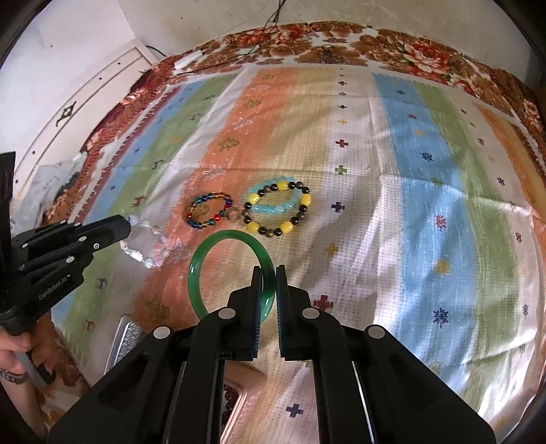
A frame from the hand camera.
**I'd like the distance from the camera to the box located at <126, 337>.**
around 6.1 in

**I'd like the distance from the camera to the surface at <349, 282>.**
around 7.9 in

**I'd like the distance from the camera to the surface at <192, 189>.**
around 12.3 in

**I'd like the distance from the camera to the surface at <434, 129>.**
around 11.0 in

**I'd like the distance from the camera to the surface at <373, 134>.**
around 11.5 in

